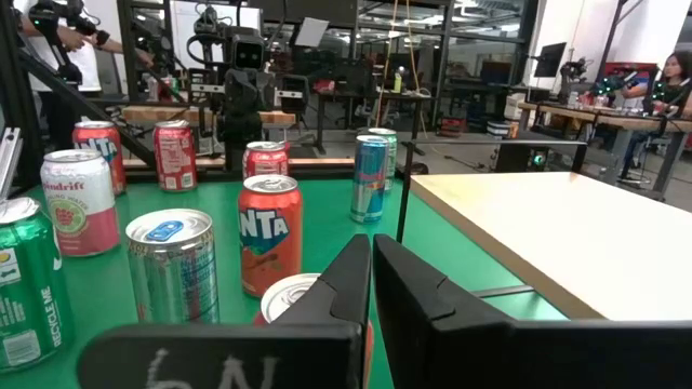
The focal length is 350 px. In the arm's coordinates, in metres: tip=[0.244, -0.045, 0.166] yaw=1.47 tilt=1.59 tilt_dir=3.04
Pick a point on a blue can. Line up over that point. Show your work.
Blue can: at (373, 145)
Going straight down, the gripper lands at: (363, 369)
Error right in the picture ≈ 0.039 m
Error up in the picture ≈ 0.426 m
Picture right, in the arm's axes = (cos(yaw), sin(yaw)) = (cos(1.47), sin(1.47)) = (0.101, 0.995)
Picture up, in the arm's axes = (-sin(yaw), cos(yaw)) = (-0.995, 0.101)
Move = error right × picture right + error up × picture up = 0.039 × (0.101, 0.995) + 0.426 × (-0.995, 0.101) = (-0.420, 0.082) m
Target = tip + move = (0.244, -0.045) + (-0.420, 0.082) = (-0.176, 0.037) m
Distance to move = √((-0.420)² + 0.082²) = 0.428 m
Already lined up (within 0.02 m)? 0.428 ≥ 0.02, so no
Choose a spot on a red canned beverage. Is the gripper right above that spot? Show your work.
Red canned beverage: at (270, 199)
Going straight down, the gripper lands at: (363, 369)
Error right in the picture ≈ -0.074 m
Error up in the picture ≈ 0.217 m
Picture right, in the arm's axes = (cos(yaw), sin(yaw)) = (cos(1.47), sin(1.47)) = (0.101, 0.995)
Picture up, in the arm's axes = (-sin(yaw), cos(yaw)) = (-0.995, 0.101)
Move = error right × picture right + error up × picture up = -0.074 × (0.101, 0.995) + 0.217 × (-0.995, 0.101) = (-0.223, -0.052) m
Target = tip + move = (0.244, -0.045) + (-0.223, -0.052) = (0.021, -0.097) m
Distance to move = √((-0.223)² + (-0.052)²) = 0.229 m
Lined up (within 0.02 m)? 0.229 ≥ 0.02, so no
